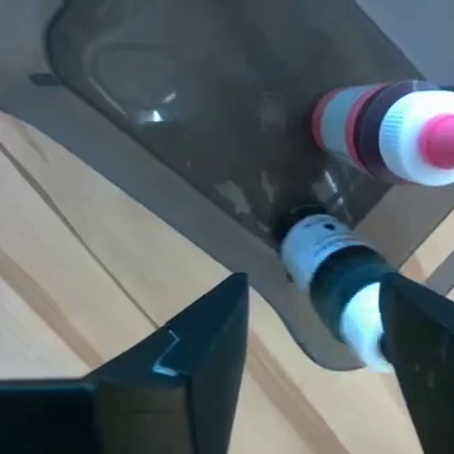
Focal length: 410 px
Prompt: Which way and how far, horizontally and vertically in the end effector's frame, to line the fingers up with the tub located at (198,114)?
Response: 0.053 m to the left, 0.037 m up

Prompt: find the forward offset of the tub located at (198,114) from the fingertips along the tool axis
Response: 0.112 m

